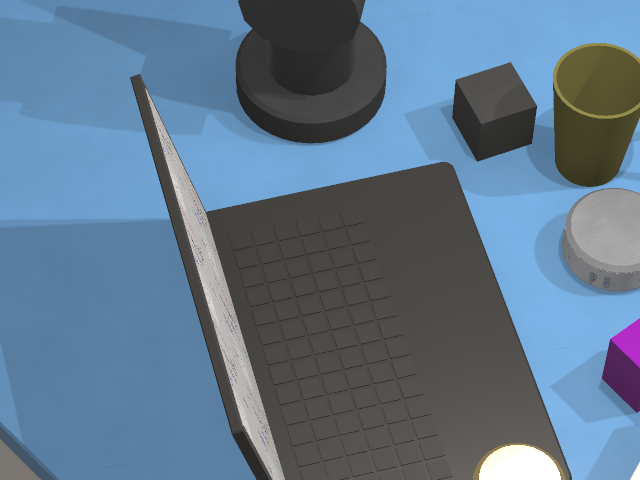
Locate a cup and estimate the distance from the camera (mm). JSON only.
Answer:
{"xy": [596, 92], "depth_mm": 1865}

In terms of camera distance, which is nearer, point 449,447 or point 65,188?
point 449,447

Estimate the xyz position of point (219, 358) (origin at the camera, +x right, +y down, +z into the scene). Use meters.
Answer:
(-0.069, 0.082, 1.534)

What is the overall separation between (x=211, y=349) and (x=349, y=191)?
352 mm

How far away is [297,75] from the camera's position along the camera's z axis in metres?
1.867

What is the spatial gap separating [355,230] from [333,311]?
3.20 inches

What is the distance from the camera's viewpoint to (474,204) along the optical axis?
186.4cm

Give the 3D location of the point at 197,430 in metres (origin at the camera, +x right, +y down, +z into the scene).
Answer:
(-0.095, 0.148, 1.735)

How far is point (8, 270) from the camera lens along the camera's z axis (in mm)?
1821

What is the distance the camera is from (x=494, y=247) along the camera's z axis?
1839 millimetres

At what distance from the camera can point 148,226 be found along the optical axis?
1848 millimetres

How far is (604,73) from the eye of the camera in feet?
6.062

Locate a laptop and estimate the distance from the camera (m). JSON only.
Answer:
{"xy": [354, 325], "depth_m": 1.779}

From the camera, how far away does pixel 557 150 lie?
6.113 feet

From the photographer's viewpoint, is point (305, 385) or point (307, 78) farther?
point (307, 78)

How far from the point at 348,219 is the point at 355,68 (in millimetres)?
145

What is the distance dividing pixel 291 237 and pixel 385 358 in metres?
0.139

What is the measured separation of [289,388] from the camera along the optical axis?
5.718 feet
